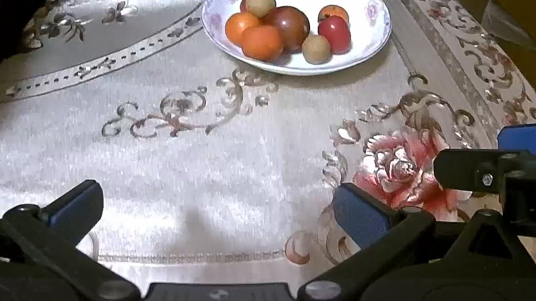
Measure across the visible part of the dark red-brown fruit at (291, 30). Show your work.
Physical size ≈ 3.9 cm
Edge pixels: (276, 7), (301, 44)
Size in the image = √((301 - 276)² + (44 - 7)²) = 45 px
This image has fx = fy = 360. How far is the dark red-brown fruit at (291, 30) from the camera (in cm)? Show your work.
Distance from the camera = focal length × physical size / size in the image = 360 × 3.9 / 45 = 31.2 cm
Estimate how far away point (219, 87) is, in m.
0.301
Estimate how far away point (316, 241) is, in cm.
20.0
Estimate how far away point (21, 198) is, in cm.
23.0
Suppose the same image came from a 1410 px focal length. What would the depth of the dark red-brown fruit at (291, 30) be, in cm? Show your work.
Distance from the camera = focal length × physical size / size in the image = 1410 × 3.9 / 45 = 122.2 cm
